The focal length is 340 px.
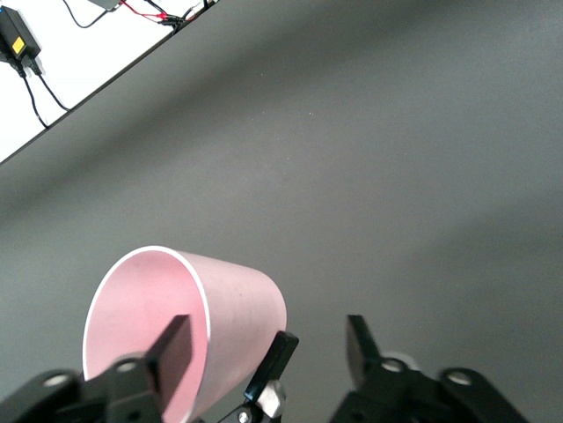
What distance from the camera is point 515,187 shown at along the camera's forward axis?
47.5 cm

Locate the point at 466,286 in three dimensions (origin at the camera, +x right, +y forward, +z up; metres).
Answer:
(0.277, 0.512, -0.112)

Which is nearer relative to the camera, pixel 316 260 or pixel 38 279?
pixel 316 260

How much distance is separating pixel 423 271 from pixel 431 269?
0.041 ft

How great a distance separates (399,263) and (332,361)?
0.697 feet

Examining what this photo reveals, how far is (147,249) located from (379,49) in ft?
1.513

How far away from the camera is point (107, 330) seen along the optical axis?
0.207 m

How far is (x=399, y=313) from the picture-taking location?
54.9 centimetres

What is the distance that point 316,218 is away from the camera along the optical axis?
0.569 metres

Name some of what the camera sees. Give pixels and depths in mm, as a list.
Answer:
- cup wall (237, 299): 188 mm

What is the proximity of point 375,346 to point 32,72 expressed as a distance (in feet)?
2.824

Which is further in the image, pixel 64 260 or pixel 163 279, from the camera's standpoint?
pixel 64 260

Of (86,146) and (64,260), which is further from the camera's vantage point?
(64,260)

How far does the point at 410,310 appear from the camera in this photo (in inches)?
21.38

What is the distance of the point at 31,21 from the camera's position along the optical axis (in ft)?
2.236

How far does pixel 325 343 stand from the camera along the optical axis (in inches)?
23.39

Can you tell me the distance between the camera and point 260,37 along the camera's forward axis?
21.85 inches

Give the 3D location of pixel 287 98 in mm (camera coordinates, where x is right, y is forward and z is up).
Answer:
(6, 556, 187)
